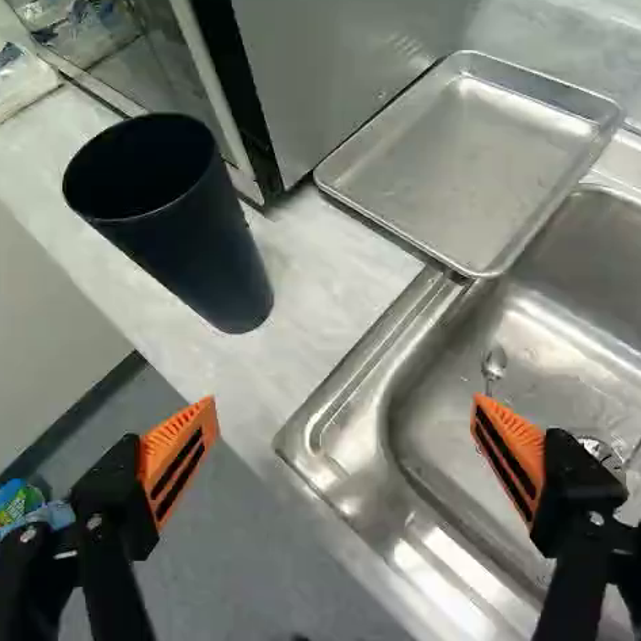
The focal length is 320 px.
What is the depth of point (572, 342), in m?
0.497
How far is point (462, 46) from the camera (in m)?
0.458
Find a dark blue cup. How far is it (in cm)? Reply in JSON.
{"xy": [189, 228], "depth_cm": 18.8}
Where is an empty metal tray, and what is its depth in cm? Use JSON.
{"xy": [464, 160], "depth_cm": 39.0}
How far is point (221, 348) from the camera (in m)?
0.326
